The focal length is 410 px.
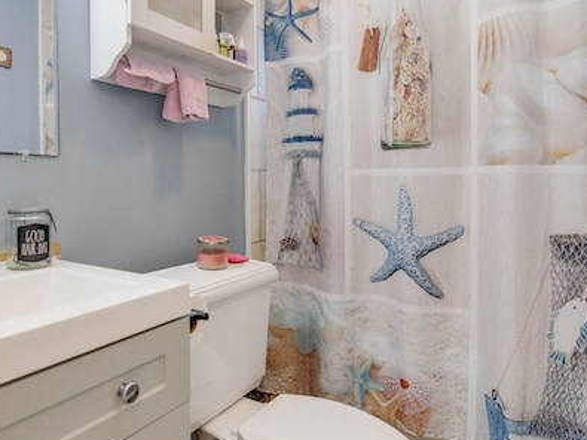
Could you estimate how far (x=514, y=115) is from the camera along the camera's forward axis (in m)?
1.17

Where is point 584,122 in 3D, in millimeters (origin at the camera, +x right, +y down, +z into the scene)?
(739, -257, 1120)

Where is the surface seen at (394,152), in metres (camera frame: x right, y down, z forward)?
(0.31, -0.22, 1.33)

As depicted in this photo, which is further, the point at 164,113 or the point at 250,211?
the point at 250,211

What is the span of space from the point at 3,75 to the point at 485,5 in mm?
1262

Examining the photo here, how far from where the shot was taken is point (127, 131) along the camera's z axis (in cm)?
110

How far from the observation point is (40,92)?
0.88 metres

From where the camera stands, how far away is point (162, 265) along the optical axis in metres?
1.25

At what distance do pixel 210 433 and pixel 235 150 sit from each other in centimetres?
93

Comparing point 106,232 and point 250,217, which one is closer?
point 106,232

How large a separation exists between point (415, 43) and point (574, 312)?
852 mm

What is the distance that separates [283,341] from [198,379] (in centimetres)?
57

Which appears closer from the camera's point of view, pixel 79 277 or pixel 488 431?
pixel 79 277

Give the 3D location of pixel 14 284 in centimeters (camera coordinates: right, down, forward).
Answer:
(-55, 13, 76)

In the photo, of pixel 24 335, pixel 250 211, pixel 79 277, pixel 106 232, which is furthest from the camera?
pixel 250 211

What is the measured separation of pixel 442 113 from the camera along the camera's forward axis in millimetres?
1271

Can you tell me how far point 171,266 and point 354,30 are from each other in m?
0.98

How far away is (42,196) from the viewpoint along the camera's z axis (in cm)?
90

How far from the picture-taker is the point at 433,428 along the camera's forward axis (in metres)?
1.37

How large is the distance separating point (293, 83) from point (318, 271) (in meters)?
0.69

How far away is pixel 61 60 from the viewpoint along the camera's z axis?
0.92 m

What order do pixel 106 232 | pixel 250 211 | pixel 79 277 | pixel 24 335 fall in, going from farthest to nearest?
pixel 250 211 → pixel 106 232 → pixel 79 277 → pixel 24 335

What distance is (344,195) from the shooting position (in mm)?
1420
